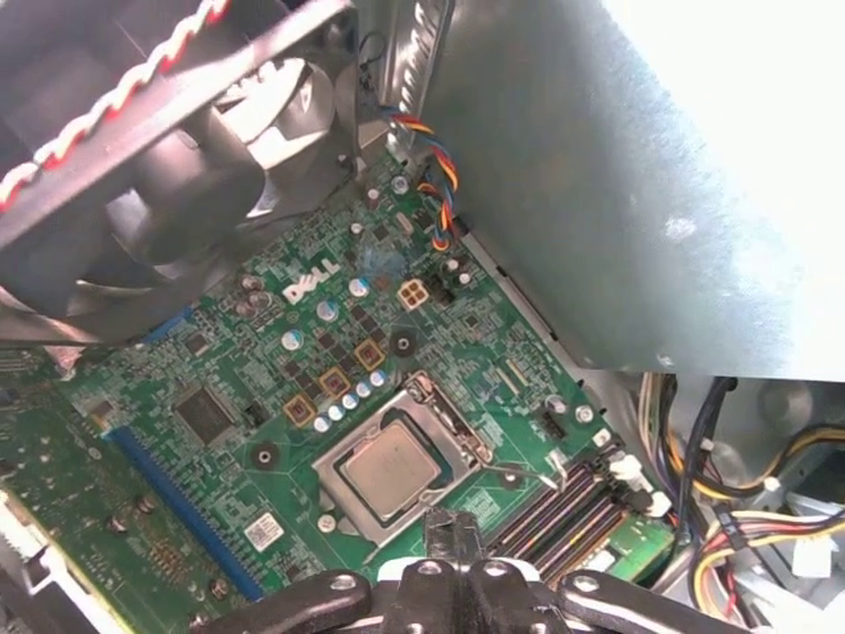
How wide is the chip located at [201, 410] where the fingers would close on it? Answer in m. 0.021 m
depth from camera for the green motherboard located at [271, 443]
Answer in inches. 8.7 in
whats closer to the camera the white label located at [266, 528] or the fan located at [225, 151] the fan
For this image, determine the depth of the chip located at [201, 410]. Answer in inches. 8.5 in
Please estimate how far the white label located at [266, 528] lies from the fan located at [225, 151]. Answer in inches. 6.3 in
